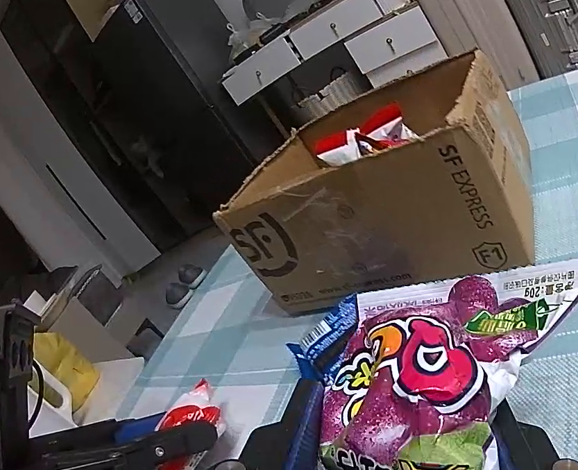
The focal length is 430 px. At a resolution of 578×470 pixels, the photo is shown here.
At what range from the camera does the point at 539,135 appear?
14.15 inches

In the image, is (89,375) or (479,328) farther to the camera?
(89,375)

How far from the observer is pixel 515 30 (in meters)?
1.436

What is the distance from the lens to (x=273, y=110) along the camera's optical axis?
2.510 metres

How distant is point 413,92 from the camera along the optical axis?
1.180 ft

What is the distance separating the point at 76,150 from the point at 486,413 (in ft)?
11.587

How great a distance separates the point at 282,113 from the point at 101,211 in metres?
1.814

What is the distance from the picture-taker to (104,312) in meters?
1.954

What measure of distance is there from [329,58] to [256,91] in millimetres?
428

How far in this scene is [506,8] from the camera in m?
1.402

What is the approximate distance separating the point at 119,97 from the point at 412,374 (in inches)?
118.31

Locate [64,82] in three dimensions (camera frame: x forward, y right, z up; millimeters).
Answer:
(2763, -1754, 1166)

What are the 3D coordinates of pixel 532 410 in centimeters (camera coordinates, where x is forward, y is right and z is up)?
(15.9, 10.9, -8.0)

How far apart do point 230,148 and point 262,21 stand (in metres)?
0.793

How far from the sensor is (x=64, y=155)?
3.113 m

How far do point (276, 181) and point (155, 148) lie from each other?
8.733 ft

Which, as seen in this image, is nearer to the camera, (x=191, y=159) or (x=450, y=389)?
(x=450, y=389)

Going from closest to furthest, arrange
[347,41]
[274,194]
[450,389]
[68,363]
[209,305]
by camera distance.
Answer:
[450,389] < [274,194] < [209,305] < [68,363] < [347,41]

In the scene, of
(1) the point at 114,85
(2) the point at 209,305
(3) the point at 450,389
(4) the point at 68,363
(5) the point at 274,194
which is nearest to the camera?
(3) the point at 450,389

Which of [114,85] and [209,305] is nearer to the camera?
[209,305]

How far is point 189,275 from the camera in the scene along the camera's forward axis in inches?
99.08

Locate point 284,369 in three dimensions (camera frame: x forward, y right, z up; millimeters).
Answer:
(315, -5, -102)

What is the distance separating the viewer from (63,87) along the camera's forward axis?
2.791 meters
